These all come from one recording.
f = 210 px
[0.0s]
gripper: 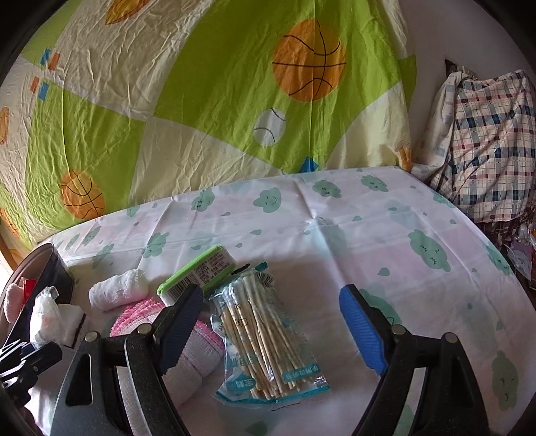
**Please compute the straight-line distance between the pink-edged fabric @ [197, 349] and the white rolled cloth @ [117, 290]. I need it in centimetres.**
approximately 11.9 centimeters

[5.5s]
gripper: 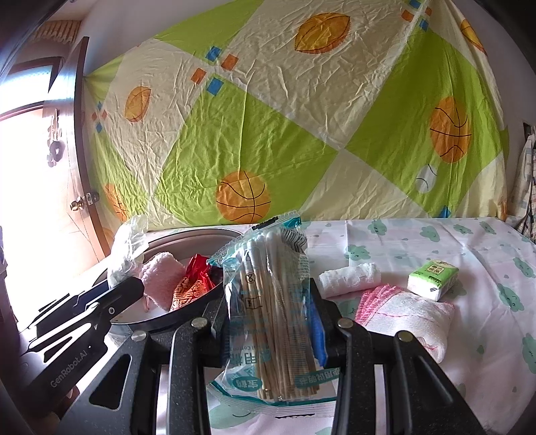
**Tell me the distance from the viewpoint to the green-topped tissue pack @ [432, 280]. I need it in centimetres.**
approximately 18.0 centimeters

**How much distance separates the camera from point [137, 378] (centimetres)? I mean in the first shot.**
approximately 4.3 centimeters

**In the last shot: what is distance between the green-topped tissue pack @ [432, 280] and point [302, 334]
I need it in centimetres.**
approximately 19.8 centimeters

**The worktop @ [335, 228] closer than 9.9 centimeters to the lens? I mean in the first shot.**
no

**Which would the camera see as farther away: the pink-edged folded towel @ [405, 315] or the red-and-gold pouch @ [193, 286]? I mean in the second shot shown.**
the red-and-gold pouch

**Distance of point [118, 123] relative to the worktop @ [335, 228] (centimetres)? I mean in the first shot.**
approximately 40.6 centimeters

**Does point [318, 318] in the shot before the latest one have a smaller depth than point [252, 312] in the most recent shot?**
no

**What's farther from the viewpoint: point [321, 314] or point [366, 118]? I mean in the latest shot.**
point [366, 118]

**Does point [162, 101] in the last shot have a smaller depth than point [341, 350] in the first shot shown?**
no

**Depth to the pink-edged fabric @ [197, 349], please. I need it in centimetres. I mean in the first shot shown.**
approximately 12.6 centimeters

